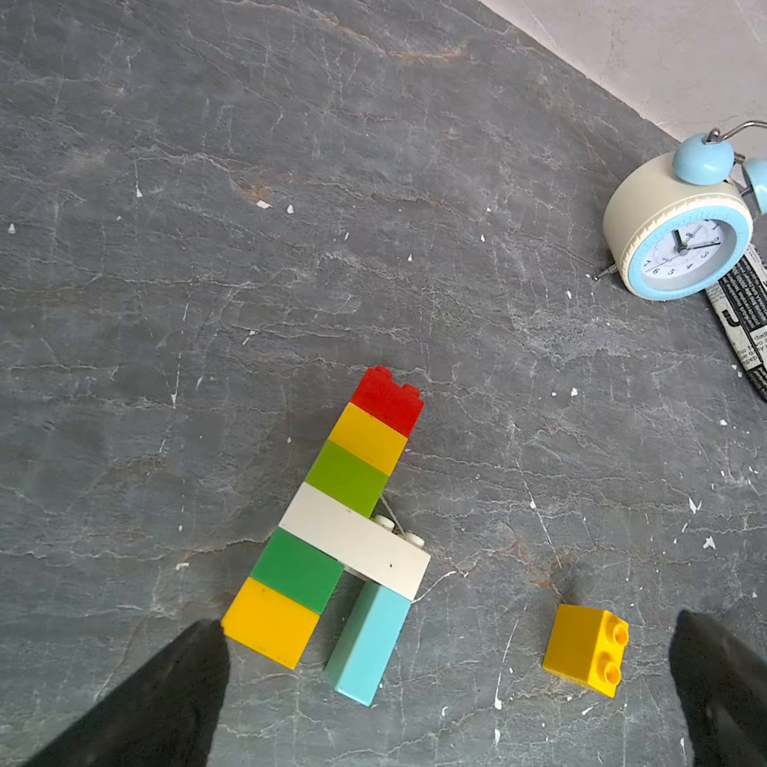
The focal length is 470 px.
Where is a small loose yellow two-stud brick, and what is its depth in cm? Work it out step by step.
Position in the image: (584, 648)
Endpoints: (550, 638), (623, 658)
Span in pixels = √((623 − 550)² + (658 − 638)²) = 76 px
Real span ≈ 3.8 cm
Distance from the camera = focal length × real span ÷ span in pixels = 470 × 3.8 ÷ 76 = 23.5 cm
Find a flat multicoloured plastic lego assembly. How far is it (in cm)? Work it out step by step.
Position in the image: (347, 523)
Endpoints: (295, 495), (425, 568)
Span in pixels = √((425 − 295)² + (568 − 495)²) = 149 px
Real span ≈ 6.3 cm
Distance from the camera = focal length × real span ÷ span in pixels = 470 × 6.3 ÷ 149 = 19.9 cm
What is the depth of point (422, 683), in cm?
21.8
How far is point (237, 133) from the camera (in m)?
0.269
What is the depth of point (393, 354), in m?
0.265
